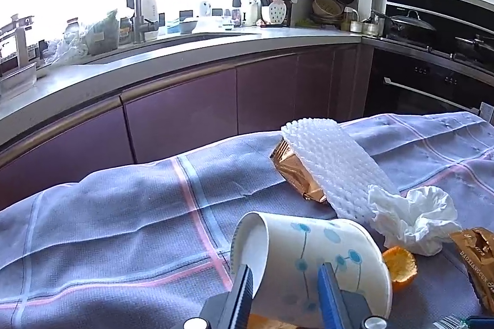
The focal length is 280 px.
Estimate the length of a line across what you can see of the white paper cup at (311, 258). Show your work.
Physical size ~ 5.2 cm
Edge pixels: (306, 326), (315, 219)
Size in pixels = sqrt((315 - 306)**2 + (326 - 219)**2) = 107 px
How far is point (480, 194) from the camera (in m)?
0.286
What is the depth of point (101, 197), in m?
0.218
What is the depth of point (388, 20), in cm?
132.3
